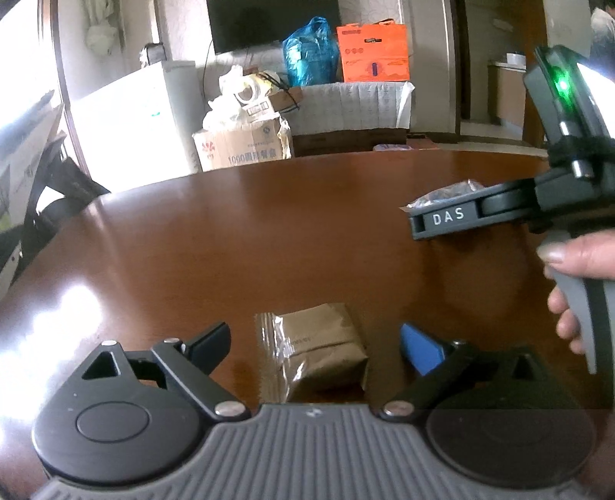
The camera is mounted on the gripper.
- measured depth of point (x=97, y=299): 23.4 cm
- nearest pick (point (x=172, y=321), the brown table at (x=268, y=239)): Point (x=172, y=321)
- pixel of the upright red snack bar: No upright red snack bar in this image
